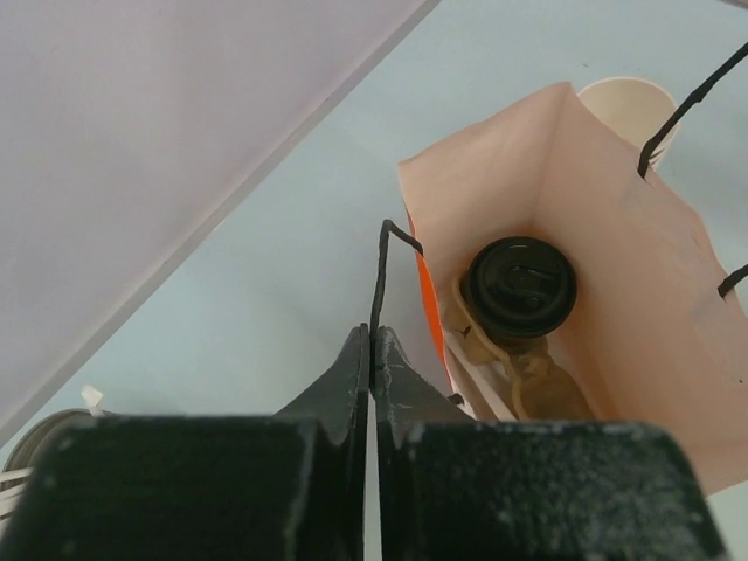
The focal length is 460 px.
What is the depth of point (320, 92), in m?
0.636
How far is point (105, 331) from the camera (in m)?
0.575
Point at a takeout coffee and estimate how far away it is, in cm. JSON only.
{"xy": [518, 286], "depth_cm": 37.0}
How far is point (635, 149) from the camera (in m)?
0.240
